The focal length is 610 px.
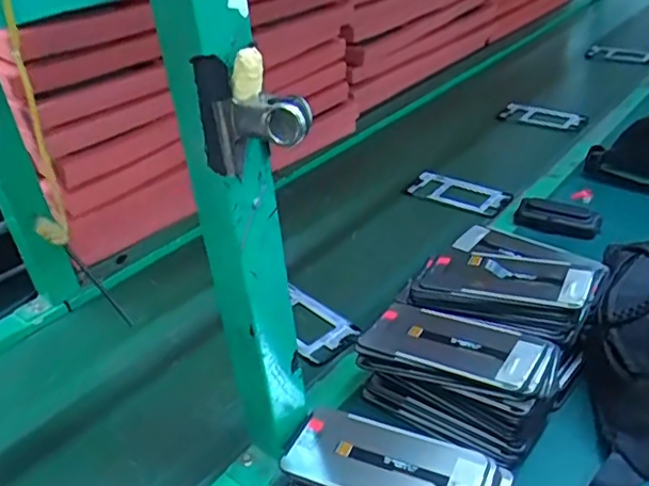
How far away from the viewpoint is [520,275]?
60.0cm

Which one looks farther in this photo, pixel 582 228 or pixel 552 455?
pixel 582 228

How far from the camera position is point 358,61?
1.124 metres

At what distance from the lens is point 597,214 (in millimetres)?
837

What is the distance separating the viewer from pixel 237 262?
42.7 cm

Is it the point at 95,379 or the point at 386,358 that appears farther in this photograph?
the point at 95,379

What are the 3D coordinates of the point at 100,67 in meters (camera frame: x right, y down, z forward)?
(-0.241, -0.189, 0.656)

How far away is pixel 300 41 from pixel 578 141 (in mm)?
605

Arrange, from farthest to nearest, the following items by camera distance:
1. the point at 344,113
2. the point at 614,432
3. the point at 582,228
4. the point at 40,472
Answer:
1. the point at 344,113
2. the point at 582,228
3. the point at 40,472
4. the point at 614,432

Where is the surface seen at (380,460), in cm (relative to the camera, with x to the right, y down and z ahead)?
(4.5, 17.6, 49.0)

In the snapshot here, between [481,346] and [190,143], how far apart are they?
31.3cm

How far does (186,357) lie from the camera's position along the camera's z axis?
664 millimetres

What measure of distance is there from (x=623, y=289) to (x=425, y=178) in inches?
16.92

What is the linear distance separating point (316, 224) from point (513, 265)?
47.6 cm

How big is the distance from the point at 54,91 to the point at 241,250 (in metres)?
0.405

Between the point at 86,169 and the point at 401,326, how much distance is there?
440mm

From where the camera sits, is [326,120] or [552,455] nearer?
[552,455]

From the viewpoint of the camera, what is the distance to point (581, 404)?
57.0 centimetres

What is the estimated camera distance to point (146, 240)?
844 mm

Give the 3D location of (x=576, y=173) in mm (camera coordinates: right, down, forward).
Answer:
(395, -109, 952)

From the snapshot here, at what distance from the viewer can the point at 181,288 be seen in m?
0.755

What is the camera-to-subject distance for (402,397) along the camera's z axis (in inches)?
22.82

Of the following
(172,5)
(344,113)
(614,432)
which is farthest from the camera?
(344,113)
